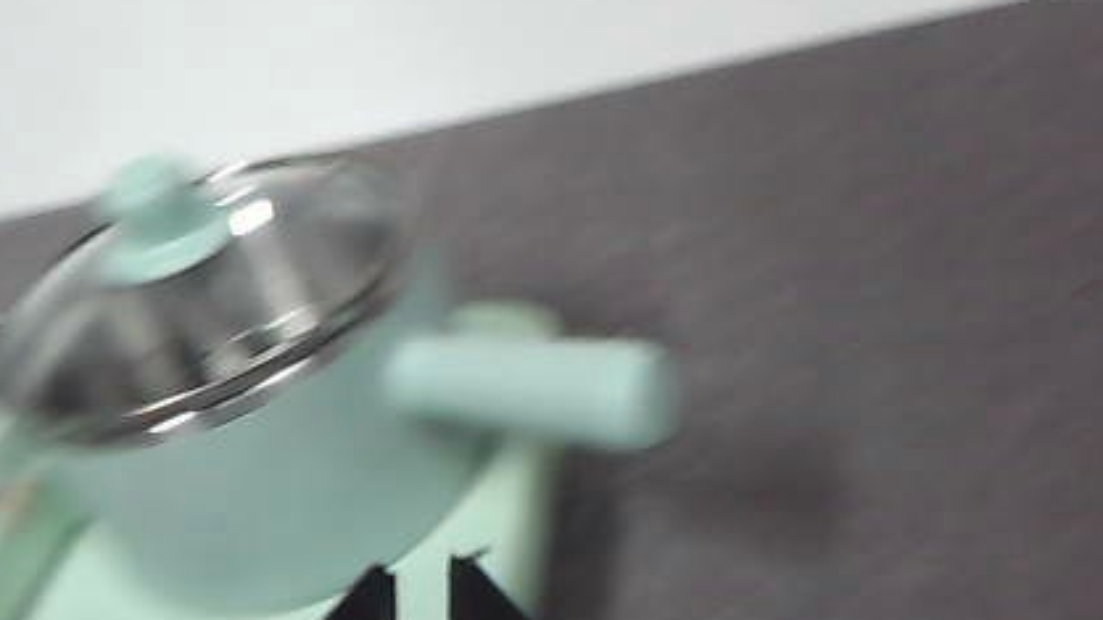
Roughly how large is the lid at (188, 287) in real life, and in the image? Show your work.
Actual size ≈ 14.3 cm
Endpoints: (26, 416), (346, 162)
Size in pixels = √((346 - 26)² + (416 - 162)²) = 409 px
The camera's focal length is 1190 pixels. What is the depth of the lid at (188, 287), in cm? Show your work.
Depth = focal length × actual size / size in pixels = 1190 × 14.3 / 409 = 41.6 cm
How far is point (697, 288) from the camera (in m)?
0.556
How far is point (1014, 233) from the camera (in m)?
0.513
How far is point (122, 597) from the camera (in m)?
0.424
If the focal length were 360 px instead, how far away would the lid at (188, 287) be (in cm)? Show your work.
Depth = focal length × actual size / size in pixels = 360 × 14.3 / 409 = 12.6 cm
